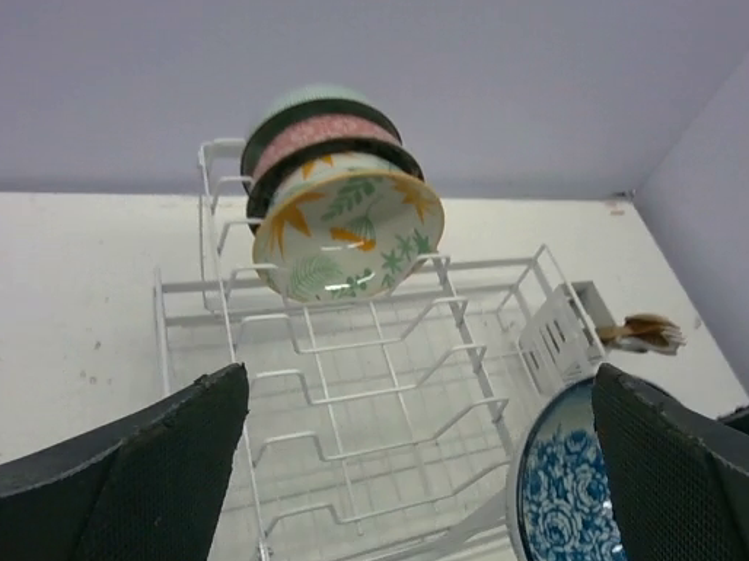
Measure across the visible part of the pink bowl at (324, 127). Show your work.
Real size ≈ 7.4 cm
Edge pixels: (260, 155), (378, 125)
Size in the image = √((378 - 260)² + (155 - 125)²) = 122 px
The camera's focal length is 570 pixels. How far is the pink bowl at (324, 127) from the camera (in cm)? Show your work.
Depth = focal length · real size / size in the image = 570 · 7.4 / 122 = 34.6 cm
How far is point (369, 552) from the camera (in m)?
0.519
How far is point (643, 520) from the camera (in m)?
0.113
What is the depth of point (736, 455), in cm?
8.7
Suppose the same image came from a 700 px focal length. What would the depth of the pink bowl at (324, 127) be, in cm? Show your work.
Depth = focal length · real size / size in the image = 700 · 7.4 / 122 = 42.5 cm
